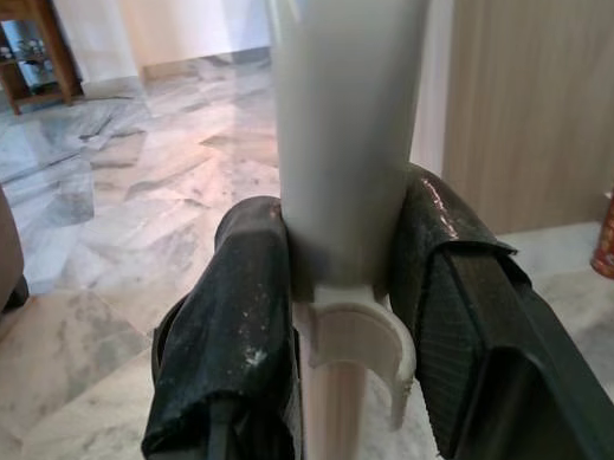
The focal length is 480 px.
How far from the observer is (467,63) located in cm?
100.6

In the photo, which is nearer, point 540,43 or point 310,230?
point 310,230

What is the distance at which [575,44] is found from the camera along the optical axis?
1003mm

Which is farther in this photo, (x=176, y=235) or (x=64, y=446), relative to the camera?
(x=176, y=235)

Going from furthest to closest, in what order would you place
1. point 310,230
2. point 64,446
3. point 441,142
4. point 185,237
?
point 185,237 → point 441,142 → point 64,446 → point 310,230

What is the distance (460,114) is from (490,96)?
0.07 m

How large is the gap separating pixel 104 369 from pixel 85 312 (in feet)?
0.74

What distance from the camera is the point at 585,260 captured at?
1204 millimetres

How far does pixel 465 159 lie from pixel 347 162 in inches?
45.27

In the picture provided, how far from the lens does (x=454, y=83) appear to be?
3.381ft

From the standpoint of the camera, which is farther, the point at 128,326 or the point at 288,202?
the point at 128,326

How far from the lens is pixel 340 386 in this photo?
0.324ft

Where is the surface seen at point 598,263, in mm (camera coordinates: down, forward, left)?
(77, 1154, -684)

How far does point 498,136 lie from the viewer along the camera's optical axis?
1119 millimetres

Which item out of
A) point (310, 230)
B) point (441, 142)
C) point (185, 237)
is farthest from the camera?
point (185, 237)

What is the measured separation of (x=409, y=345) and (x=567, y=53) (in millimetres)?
1143

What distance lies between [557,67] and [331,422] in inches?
44.26

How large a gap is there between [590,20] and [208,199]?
3.805ft

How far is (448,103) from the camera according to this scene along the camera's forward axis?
105.9 centimetres

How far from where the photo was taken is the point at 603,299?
1.10 meters

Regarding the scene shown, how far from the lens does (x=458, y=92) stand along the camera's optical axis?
1.04m

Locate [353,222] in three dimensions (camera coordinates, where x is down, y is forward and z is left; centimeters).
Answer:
(-0.1, 7.6, -0.7)

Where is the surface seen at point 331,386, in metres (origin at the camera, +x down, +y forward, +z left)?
(0.032, 0.098, -0.005)
